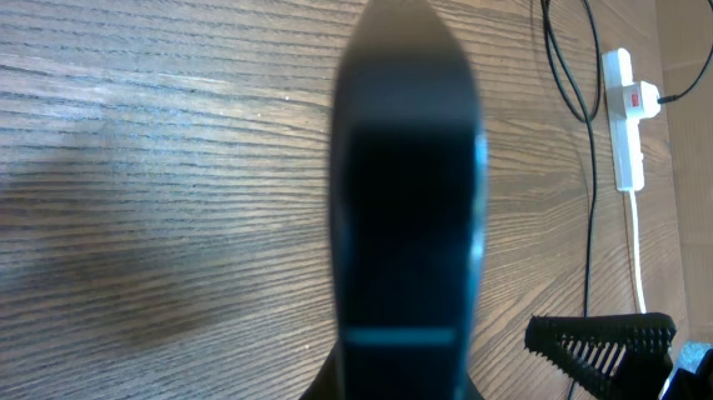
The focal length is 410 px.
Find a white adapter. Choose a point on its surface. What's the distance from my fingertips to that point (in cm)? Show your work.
Where the fingertips would meet: pixel (396, 330), depth ≈ 9.5 cm
White adapter: pixel (632, 98), depth ≈ 55.9 cm
Ahead = object depth - fingertip depth = 55.9 - 9.5 = 46.4 cm
Right of the fingertips ≈ 32.1 cm
Down from the fingertips ≈ -15.6 cm
Straight-line distance = sqrt(ahead^2 + right^2 + down^2) = sqrt(46.4^2 + 32.1^2 + (-15.6)^2) = 58.5 cm
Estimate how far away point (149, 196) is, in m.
0.165
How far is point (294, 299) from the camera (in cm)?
20.9
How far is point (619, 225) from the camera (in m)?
0.587
